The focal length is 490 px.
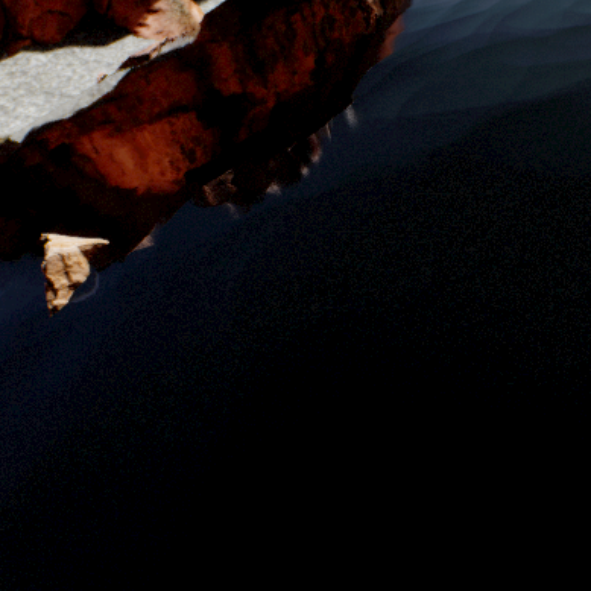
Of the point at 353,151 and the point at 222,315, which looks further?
the point at 353,151

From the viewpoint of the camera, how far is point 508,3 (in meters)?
15.0

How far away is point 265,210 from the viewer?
12.7 metres

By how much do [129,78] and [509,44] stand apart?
18796mm

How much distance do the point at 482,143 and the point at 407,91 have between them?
3907mm

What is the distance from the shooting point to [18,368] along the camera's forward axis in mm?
12406

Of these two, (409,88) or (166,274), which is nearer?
(166,274)

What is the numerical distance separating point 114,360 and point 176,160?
26.1 ft

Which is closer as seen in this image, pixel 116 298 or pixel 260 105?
pixel 116 298

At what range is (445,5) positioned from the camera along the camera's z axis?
16658 millimetres

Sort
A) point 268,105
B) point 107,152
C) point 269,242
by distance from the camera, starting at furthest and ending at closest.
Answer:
1. point 107,152
2. point 268,105
3. point 269,242

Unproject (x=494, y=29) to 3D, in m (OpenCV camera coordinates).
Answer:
(6.37, -8.54, 14.20)

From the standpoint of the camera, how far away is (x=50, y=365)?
12011mm

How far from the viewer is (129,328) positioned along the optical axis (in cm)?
1173

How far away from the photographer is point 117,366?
11.1 metres

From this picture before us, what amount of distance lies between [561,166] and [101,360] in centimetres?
1084

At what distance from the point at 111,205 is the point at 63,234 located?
5.59 feet

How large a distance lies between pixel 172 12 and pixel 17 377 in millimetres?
23277

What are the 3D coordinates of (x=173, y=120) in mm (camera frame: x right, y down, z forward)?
(-4673, -6873, 18825)

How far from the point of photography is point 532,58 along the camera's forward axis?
40.8ft

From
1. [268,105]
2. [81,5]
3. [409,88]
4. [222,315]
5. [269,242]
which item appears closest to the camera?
[222,315]

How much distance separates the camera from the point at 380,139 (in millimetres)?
12748

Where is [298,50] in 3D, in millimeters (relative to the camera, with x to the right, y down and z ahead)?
(138, -10012, 18912)
